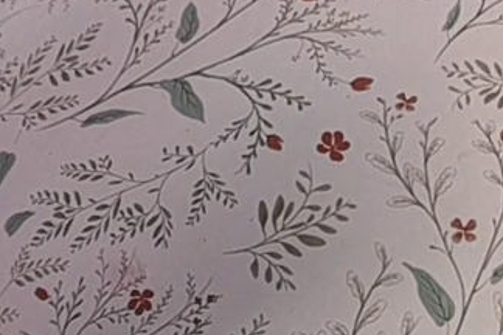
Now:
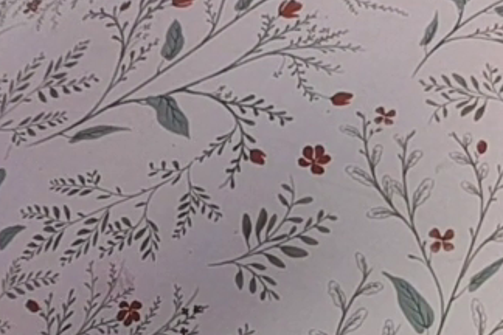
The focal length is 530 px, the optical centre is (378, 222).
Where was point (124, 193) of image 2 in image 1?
[137, 178]
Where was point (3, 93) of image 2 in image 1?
[14, 77]
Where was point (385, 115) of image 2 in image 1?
[407, 101]
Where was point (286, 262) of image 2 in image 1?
[303, 251]
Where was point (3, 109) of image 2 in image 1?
[14, 93]
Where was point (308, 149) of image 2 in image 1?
[326, 135]
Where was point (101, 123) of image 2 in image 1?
[114, 107]
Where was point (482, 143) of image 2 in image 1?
out of view
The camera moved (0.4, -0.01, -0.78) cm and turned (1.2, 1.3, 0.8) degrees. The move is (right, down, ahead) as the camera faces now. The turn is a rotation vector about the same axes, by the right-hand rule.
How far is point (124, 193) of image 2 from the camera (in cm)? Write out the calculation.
Same point in image 1: (137, 178)
Lens distortion: too large to triangulate
Depth ≈ 27.1 cm
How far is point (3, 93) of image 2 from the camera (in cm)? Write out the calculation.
Same point in image 1: (14, 77)
Lens distortion: too large to triangulate
Depth ≈ 28.9 cm
